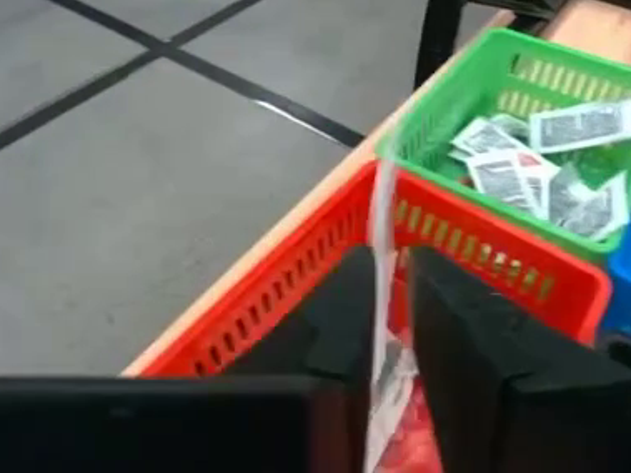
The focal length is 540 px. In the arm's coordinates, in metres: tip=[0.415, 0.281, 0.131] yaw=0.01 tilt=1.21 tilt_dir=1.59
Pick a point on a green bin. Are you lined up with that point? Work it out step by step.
Green bin: at (540, 159)
Where the gripper would land if it went straight down: below the picture
Error right in the picture ≈ 0.102 m
Error up in the picture ≈ 0.177 m
Picture right, in the arm's axes = (cos(yaw), sin(yaw)) = (cos(0.01), sin(0.01)) = (1.000, 0.010)
Picture up, in the arm's axes = (-sin(yaw), cos(yaw)) = (-0.010, 1.000)
Move = error right · picture right + error up · picture up = 0.102 · (1.000, 0.010) + 0.177 · (-0.010, 1.000) = (0.100, 0.178) m
Goal = tip + move = (0.415, 0.281) + (0.100, 0.178) = (0.515, 0.459) m
Length of the move = √(0.100² + 0.178²) = 0.204 m
Lined up (within 0.02 m)? 0.204 ≥ 0.02, so no
